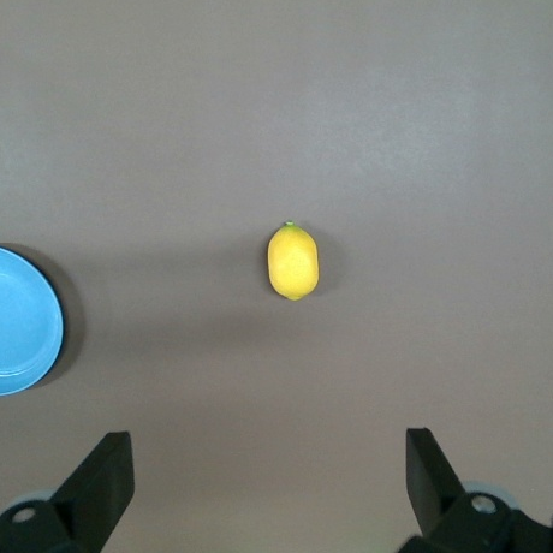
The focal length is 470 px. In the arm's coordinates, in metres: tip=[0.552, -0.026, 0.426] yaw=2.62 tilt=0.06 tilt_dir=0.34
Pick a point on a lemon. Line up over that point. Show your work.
Lemon: pixel (293, 263)
Spot straight below the gripper: (300, 267)
Error right in the picture: about -0.007 m
Error up in the picture: about 0.004 m
Picture right, in the arm's axes = (cos(yaw), sin(yaw)) = (cos(2.62), sin(2.62)) = (-0.867, 0.498)
Picture up, in the arm's axes = (-sin(yaw), cos(yaw)) = (-0.498, -0.867)
Move = error right * picture right + error up * picture up = -0.007 * (-0.867, 0.498) + 0.004 * (-0.498, -0.867) = (0.004, -0.007) m
New position = tip + move = (0.552, -0.026) + (0.004, -0.007) = (0.556, -0.033) m
Distance to move = sqrt(0.004^2 + (-0.007)^2) = 0.008 m
Already lined up (within 0.02 m)? 0.008 < 0.02, so yes
